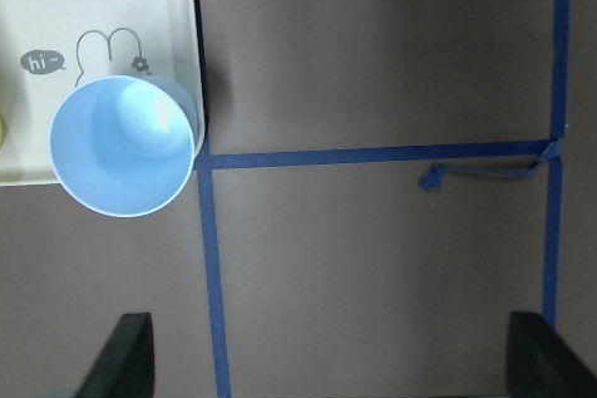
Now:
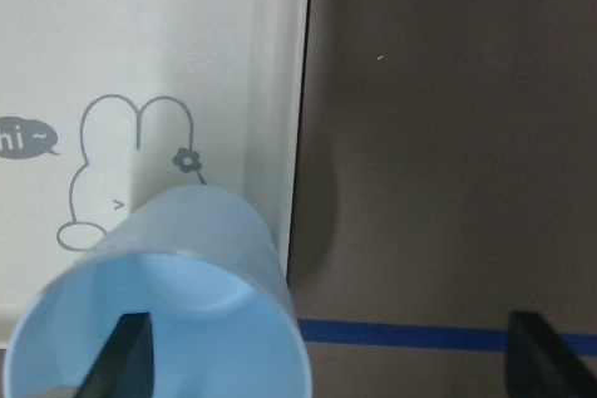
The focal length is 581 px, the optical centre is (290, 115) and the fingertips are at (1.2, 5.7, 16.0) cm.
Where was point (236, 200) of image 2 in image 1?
[168, 80]
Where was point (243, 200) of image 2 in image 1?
[175, 83]
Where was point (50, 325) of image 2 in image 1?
[71, 144]
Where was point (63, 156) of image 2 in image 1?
[69, 69]
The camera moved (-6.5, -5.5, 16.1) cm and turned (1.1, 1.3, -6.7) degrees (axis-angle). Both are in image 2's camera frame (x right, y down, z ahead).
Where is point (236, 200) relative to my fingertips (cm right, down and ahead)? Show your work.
Match in image 1: (168, 80)
Lens distortion: small
With the camera's turn undone = (168, 80) rotated by (-1.1, -1.3, 6.7) degrees = (159, 76)
Shift in y = 76 - 200 = -124 px
Pixels from centre = 76 - 115 = -39 px
Depth = (focal length * move down - pixels from centre * move ahead) / shift = (581 * (-5.5) - (-39) * 16.1) / (-124) = (-3195.5 - (-627.9)) / (-124) = -2567.6 / (-124) = 20.7 cm
Right of the camera = (x - centre x) * depth / focal length = (236 - 290) * 20.7 / 581 = -1.9 cm
Down from the camera = (y - centre y) * depth / focal length = (200 - 115) * 20.7 / 581 = 3.0 cm
From the fingertips = (right, down, depth) - fingertips = (-1.9, 3.0, 20.7) - (1.2, 5.7, 16.0) = (-3.1, -2.7, 4.7) cm
Between the fingers? no
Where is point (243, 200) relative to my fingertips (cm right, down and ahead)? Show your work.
Match in image 1: (175, 83)
Lens distortion: small
With the camera's turn undone = (175, 83) rotated by (-1.1, -1.3, 6.7) degrees = (165, 80)
Shift in y = 80 - 200 = -120 px
Pixels from centre = 80 - 115 = -35 px
Depth = (focal length * move down - pixels from centre * move ahead) / shift = (581 * (-5.5) - (-35) * 16.1) / (-120) = (-3195.5 - (-563.5)) / (-120) = -2632 / (-120) = 21.9 cm
Right of the camera = (x - centre x) * depth / focal length = (243 - 290) * 21.9 / 581 = -1.8 cm
Down from the camera = (y - centre y) * depth / focal length = (200 - 115) * 21.9 / 581 = 3.2 cm
From the fingertips = (right, down, depth) - fingertips = (-1.8, 3.2, 21.9) - (1.2, 5.7, 16.0) = (-3.0, -2.5, 5.9) cm
Between the fingers? no
